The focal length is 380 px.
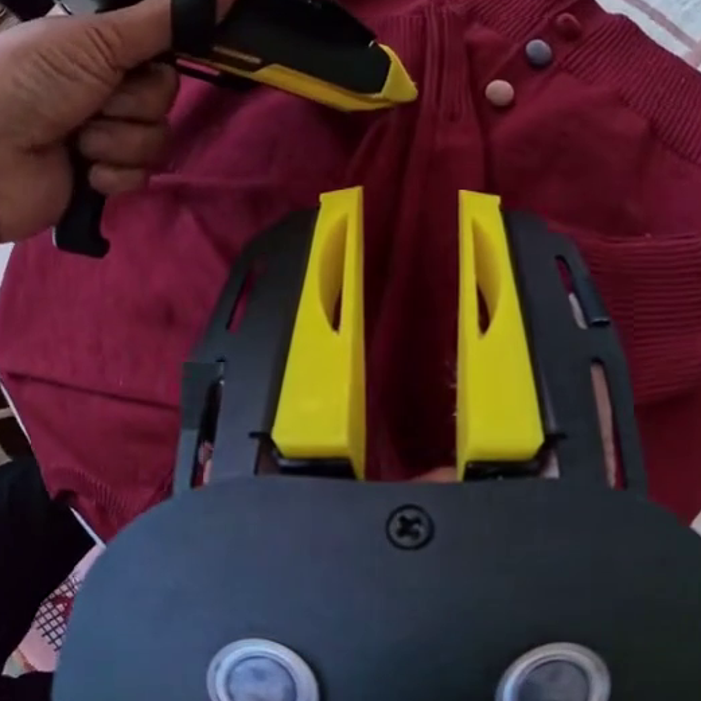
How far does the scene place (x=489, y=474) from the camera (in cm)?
6.8

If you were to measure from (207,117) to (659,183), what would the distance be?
27.5 cm

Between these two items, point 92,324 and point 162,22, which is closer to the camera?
point 162,22

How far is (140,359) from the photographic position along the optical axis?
23.1 cm

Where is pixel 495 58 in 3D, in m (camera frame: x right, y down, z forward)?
(0.077, -0.157, 0.151)

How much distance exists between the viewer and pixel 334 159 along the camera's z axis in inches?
7.10

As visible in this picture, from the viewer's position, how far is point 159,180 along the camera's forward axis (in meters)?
0.203

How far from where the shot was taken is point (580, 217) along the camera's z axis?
0.504 feet

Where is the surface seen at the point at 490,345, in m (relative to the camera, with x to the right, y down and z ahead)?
(0.029, 0.000, 0.075)

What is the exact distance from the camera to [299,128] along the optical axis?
0.605ft

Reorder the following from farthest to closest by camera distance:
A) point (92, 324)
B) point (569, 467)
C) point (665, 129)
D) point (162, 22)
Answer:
1. point (92, 324)
2. point (665, 129)
3. point (162, 22)
4. point (569, 467)

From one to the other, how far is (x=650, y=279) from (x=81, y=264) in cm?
35.8

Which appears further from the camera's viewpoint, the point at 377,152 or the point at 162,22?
the point at 377,152

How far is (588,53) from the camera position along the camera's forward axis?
13.3cm

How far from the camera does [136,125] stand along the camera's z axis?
4.61 inches

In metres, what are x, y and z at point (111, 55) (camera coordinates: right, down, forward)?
(-0.085, -0.086, 0.085)

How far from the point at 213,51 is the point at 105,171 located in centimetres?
6.7

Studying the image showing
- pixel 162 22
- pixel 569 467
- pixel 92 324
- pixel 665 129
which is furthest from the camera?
pixel 92 324

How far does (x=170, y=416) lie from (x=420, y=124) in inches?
8.88

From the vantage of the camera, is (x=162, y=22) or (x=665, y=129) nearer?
(x=162, y=22)

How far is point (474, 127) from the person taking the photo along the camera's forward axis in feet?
0.510

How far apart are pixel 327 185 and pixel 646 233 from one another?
17.1 cm

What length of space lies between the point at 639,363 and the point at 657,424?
50mm
